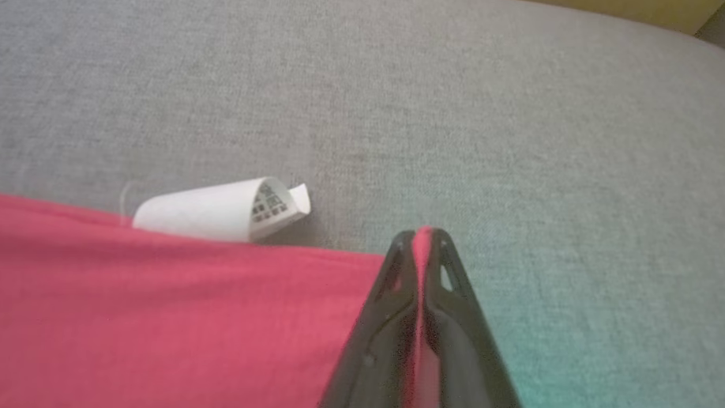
the spot at x=223, y=82 distance from lens = 15.6 cm
camera-to-spot at x=619, y=402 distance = 10.7 cm
the spot at x=362, y=8 farther than the spot at x=353, y=228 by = 7.0 cm
direct distance the spot at x=362, y=8–the spot at x=223, y=82 = 8.5 cm
distant one of the spot at x=508, y=255, the spot at x=556, y=66 = the spot at x=556, y=66
d(the spot at x=556, y=66, the spot at x=508, y=255) = 11.8 cm
